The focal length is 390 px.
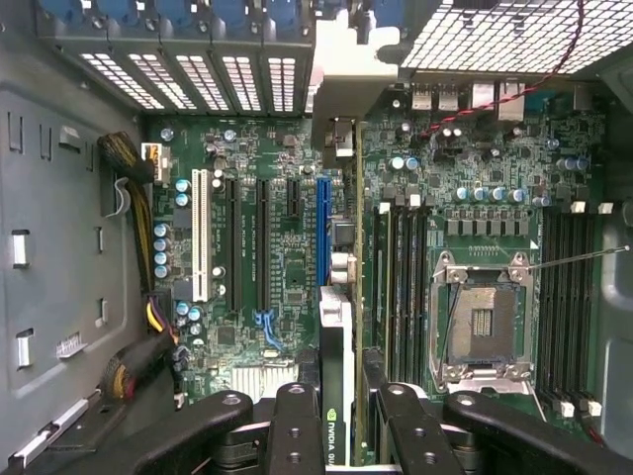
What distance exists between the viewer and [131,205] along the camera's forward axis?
24.6cm

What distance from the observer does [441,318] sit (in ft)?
0.92

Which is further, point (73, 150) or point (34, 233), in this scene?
point (73, 150)

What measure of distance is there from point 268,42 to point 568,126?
0.24 metres

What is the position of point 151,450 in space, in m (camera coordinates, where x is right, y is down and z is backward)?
(-0.033, 0.042, -0.078)

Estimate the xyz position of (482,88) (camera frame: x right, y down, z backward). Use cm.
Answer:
(10.7, -9.8, -24.7)

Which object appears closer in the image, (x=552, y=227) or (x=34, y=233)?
(x=34, y=233)

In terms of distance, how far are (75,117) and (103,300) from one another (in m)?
0.10

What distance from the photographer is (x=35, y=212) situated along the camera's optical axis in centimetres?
15.5

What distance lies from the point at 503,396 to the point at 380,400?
22.9cm

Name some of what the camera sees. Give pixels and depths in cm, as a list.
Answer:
- processor socket [483,322]: 28.4 cm
- gpu [336,328]: 13.2 cm

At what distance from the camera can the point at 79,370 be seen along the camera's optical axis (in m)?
0.19

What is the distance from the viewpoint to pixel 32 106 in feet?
0.50

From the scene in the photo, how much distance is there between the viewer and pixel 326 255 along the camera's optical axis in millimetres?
268

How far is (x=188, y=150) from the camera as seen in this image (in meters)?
0.27

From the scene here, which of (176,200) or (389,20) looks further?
(176,200)

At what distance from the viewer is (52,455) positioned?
0.15 meters

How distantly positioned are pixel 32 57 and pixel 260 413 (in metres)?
0.16
